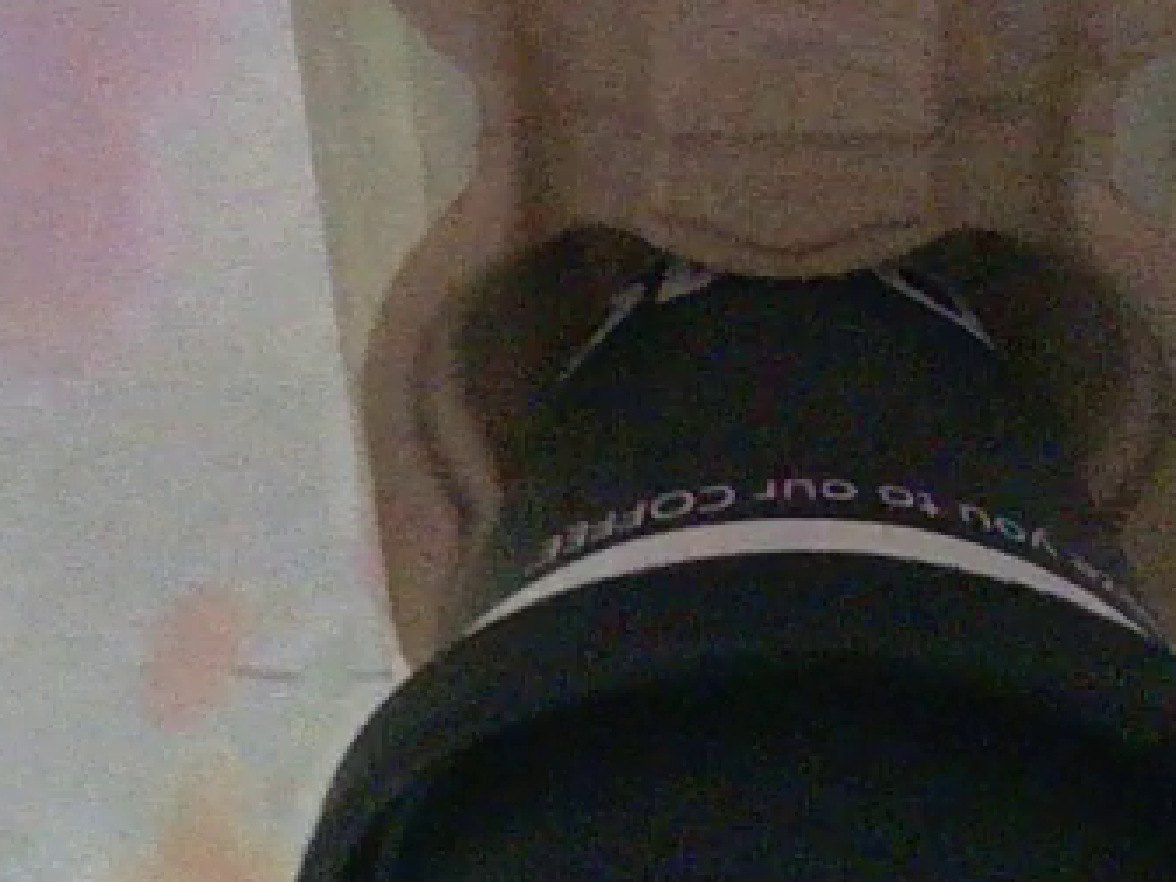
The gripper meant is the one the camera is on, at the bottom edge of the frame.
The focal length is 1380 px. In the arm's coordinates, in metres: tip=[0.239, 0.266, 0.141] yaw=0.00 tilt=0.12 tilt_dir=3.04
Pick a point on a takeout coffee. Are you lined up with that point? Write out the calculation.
Takeout coffee: at (806, 810)
Where the gripper would land: (569, 845)
Offset right in the image ≈ 0.016 m
Offset up in the image ≈ 0.005 m
Image right, in the arm's axes = (cos(yaw), sin(yaw)) = (cos(0.00), sin(0.00)) = (1.000, 0.000)
Image up, in the arm's axes = (-sin(yaw), cos(yaw)) = (0.000, 1.000)
Move = offset right × image right + offset up × image up = 0.016 × (1.000, 0.000) + 0.005 × (0.000, 1.000) = (0.016, 0.005) m
New position = tip + move = (0.239, 0.266) + (0.016, 0.005) = (0.255, 0.271) m
Distance to move = √(0.016² + 0.005²) = 0.017 m
Lined up (within 0.02 m)? 0.017 < 0.02, so yes
